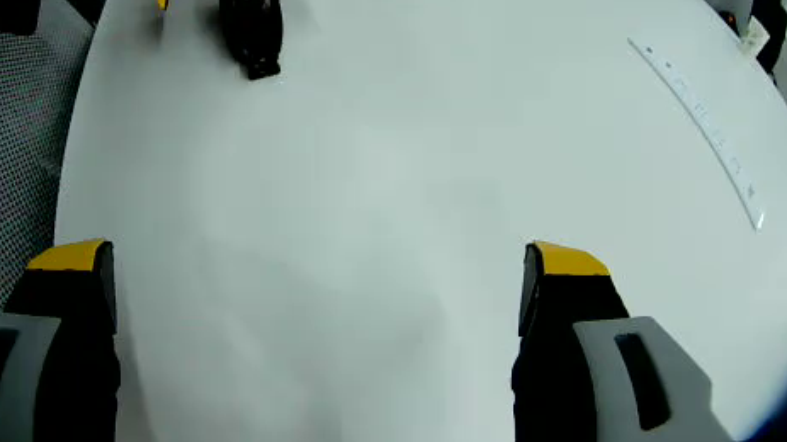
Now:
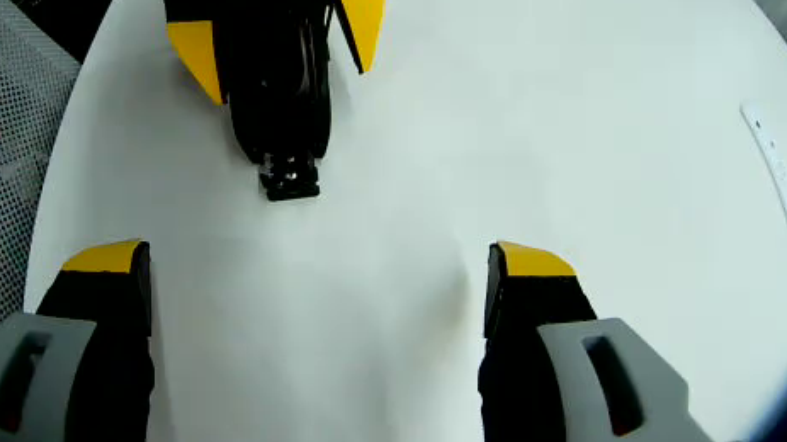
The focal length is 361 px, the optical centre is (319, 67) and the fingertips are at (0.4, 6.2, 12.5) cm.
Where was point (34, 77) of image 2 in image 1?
[58, 29]
